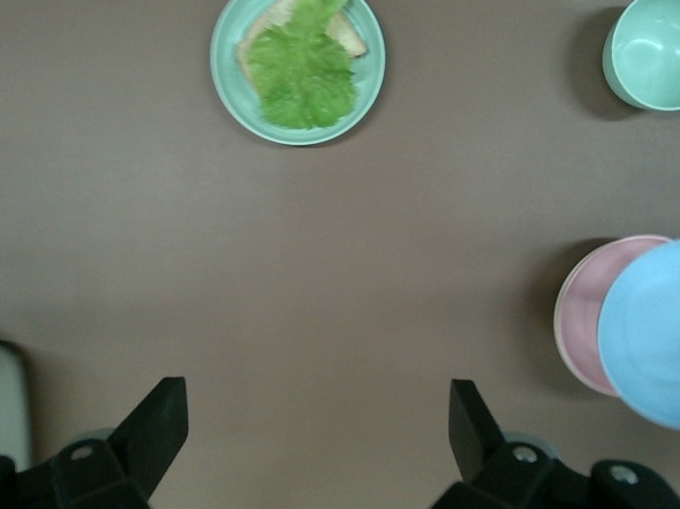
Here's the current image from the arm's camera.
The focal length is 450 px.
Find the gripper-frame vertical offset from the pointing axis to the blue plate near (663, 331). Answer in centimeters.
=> down 5.8
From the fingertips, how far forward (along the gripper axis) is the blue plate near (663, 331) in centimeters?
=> 28.3
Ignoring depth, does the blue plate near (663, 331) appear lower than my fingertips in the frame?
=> no
